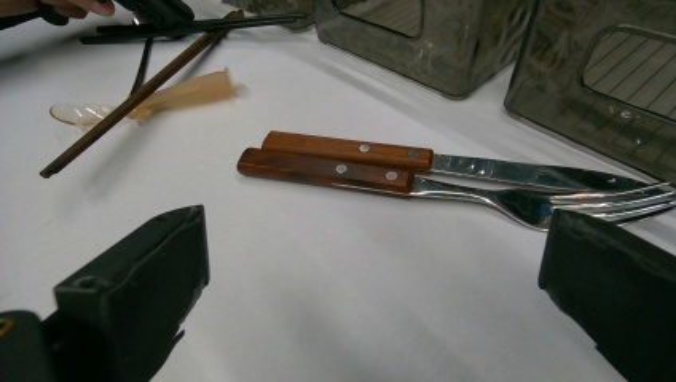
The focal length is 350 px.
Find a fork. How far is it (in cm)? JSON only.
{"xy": [528, 206], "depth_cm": 15.9}
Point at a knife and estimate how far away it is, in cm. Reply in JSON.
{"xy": [557, 179], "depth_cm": 16.5}
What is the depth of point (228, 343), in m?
0.14
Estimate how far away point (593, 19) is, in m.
0.15
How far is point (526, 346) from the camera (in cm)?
12.5
